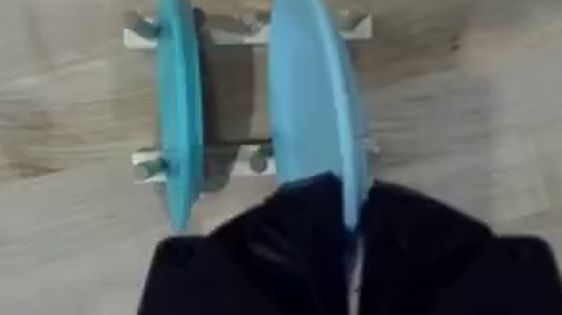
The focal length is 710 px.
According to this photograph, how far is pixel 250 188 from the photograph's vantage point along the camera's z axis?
38.3 centimetres

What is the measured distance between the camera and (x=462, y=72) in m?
0.384

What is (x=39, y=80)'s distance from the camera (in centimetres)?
37.4

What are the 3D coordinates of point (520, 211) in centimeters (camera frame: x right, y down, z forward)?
(13.6, 3.1, 39.0)

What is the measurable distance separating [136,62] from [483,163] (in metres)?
0.196

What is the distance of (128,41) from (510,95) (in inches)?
8.17

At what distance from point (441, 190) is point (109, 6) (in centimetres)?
20.3

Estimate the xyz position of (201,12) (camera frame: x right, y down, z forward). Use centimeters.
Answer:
(-4.1, -7.6, 37.4)

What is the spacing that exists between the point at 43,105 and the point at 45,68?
1.9 centimetres

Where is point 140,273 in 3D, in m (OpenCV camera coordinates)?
(-0.073, 0.061, 0.383)

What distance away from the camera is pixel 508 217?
0.390 m

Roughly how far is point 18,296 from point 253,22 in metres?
0.187

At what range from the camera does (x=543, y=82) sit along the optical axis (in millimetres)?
387

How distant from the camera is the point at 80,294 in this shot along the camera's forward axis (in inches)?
15.04

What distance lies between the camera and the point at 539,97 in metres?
0.387

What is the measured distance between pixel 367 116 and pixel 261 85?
60 mm

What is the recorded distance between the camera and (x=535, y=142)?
38.9cm

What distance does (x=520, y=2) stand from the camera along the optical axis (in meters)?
0.384
